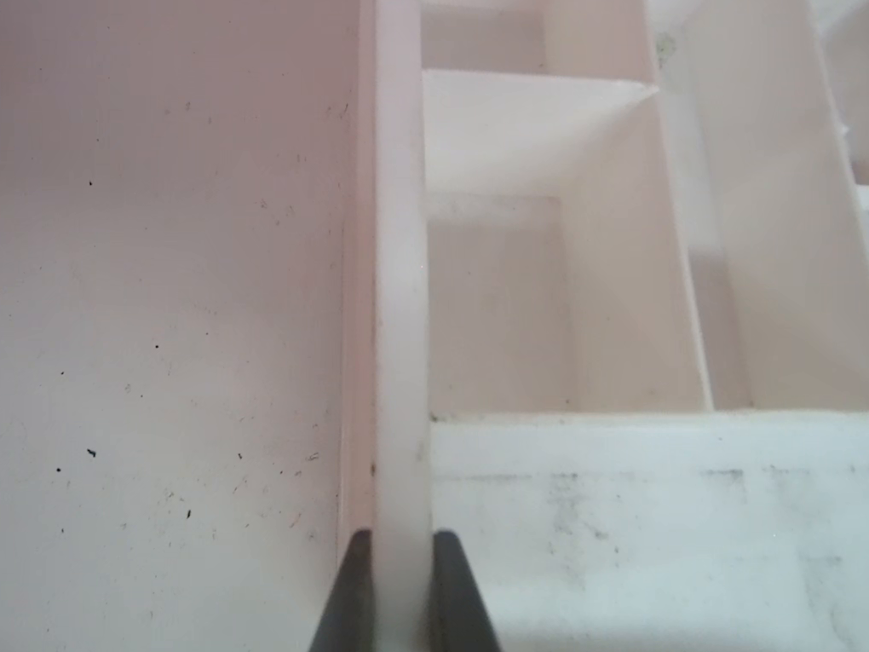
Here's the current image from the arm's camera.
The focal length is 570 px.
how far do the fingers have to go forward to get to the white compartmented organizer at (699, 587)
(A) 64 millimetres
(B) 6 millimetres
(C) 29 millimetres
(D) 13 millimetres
C

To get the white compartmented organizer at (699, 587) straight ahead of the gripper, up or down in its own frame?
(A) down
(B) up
A

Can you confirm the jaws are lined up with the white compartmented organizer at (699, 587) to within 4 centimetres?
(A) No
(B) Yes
A

